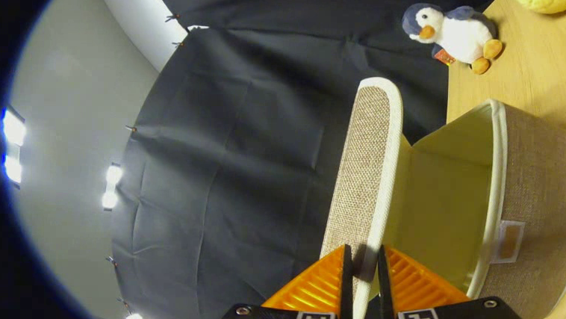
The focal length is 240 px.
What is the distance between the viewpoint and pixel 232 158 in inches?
39.13

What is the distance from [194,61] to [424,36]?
1.200 meters

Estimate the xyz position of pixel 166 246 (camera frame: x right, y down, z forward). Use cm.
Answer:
(-57.6, 44.9, 98.0)

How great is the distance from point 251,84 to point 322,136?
0.440 meters

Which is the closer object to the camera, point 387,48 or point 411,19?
point 411,19

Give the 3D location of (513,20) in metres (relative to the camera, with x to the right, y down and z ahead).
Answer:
(0.417, -0.321, 0.238)

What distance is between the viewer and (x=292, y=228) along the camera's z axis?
0.860 m

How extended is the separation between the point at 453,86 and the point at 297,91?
0.636 metres

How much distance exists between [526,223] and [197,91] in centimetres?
128.5

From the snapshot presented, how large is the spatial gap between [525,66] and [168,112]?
4.504 ft

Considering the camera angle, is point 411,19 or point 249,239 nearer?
point 411,19

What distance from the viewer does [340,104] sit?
36.95 inches

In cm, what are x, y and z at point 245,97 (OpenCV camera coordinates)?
(-18.0, -30.6, 105.8)

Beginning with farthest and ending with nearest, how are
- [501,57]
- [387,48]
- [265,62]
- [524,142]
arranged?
1. [265,62]
2. [387,48]
3. [501,57]
4. [524,142]

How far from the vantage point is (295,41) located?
3.245ft

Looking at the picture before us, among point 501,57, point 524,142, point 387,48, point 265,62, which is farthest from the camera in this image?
point 265,62

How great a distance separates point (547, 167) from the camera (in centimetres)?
11.3

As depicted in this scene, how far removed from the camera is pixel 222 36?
1.149 metres

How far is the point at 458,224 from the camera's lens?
27.6cm

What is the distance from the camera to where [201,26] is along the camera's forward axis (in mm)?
1199

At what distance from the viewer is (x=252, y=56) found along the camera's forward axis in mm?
1078

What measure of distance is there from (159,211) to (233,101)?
2.212 feet

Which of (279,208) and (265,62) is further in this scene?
(265,62)
